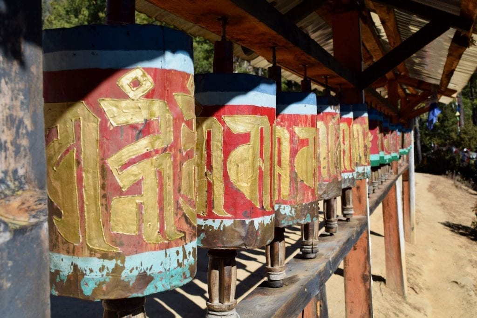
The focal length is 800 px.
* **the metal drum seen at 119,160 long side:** 0.44 metres.
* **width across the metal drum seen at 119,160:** 0.24 metres.
